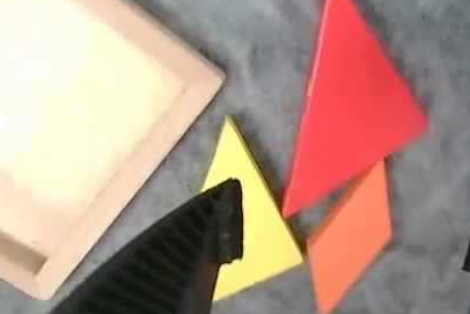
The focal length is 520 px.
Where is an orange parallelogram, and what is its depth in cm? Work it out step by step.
Position in the image: (352, 233)
Edges: (325, 217), (376, 258)
Apparent size = sqrt((376 - 325)^2 + (258 - 217)^2) = 65 px
Real size: about 2.9 cm
Distance from the camera = focal length * real size / apparent size = 520 * 2.9 / 65 = 23.2 cm
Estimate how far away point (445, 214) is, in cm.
22.0
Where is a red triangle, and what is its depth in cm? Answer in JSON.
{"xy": [347, 108], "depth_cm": 19.6}
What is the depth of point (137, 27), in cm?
18.1
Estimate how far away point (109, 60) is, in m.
0.191
